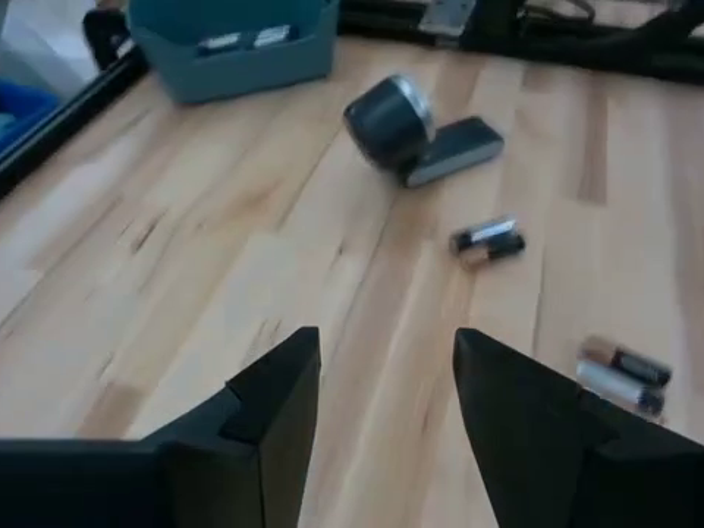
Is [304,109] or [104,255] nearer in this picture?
[104,255]

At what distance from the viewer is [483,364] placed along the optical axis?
86mm

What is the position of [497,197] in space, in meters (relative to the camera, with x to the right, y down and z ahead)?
(0.123, -0.056, 0.402)

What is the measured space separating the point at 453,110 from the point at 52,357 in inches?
16.12

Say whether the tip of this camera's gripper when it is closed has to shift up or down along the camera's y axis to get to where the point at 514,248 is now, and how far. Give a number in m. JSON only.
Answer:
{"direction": "up", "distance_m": 0.031}

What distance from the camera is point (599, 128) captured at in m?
0.46

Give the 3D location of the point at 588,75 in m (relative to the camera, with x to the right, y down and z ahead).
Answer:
(0.259, -0.206, 0.520)

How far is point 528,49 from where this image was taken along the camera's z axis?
53.0cm

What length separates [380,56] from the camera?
55.1 cm

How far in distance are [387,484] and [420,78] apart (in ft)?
1.38

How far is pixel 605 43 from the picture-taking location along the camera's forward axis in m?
0.51

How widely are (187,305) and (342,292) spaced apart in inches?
4.39

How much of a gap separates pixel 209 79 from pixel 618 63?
43.4 cm

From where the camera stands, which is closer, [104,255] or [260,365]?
[260,365]

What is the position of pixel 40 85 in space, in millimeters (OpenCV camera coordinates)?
(-1255, -717, 1886)

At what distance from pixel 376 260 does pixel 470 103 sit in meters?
0.23

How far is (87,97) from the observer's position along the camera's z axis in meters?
0.48

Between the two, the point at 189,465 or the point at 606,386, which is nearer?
the point at 189,465

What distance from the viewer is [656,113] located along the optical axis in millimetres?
474

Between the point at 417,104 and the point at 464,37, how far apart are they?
25.6 centimetres

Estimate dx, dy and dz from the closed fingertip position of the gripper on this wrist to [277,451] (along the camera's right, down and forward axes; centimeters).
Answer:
(-1.9, 0.6, -4.3)

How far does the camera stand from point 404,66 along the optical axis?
1.759ft

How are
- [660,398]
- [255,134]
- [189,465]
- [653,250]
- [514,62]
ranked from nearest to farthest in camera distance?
[189,465] < [660,398] < [653,250] < [255,134] < [514,62]

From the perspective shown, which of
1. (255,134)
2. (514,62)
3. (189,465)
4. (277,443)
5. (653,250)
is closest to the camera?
(189,465)

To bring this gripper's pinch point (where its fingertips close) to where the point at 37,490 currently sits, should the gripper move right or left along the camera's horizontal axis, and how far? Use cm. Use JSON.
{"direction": "left", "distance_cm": 3.3}

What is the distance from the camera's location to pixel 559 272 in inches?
13.81

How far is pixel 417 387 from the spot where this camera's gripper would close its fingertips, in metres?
0.20
